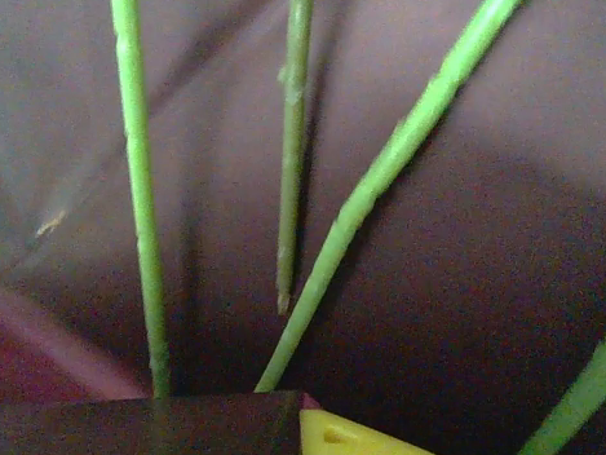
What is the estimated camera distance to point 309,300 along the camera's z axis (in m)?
0.129

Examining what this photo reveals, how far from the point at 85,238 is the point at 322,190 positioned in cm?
10.4

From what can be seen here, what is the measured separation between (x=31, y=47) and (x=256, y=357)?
0.384 ft

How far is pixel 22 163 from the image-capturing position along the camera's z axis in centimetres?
18.4

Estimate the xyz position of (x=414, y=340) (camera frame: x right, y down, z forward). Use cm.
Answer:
(2.6, 2.7, 11.9)

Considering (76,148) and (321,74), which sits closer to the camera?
(321,74)

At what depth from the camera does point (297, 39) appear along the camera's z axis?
0.105 m

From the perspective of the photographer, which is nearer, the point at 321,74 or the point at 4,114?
the point at 321,74

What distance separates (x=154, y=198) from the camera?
0.490ft

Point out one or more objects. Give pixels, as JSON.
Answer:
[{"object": "thin green flower stems", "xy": [135, 189]}]

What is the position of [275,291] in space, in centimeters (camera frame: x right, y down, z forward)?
(-0.7, 1.7, 13.8)

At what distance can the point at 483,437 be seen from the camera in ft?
0.395

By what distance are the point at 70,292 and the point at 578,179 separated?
18.5 cm

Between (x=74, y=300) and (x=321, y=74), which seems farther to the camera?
(x=74, y=300)

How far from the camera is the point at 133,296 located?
178 mm

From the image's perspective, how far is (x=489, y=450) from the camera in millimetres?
121

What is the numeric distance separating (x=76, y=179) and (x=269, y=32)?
9.5 centimetres

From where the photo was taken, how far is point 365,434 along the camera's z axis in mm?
78
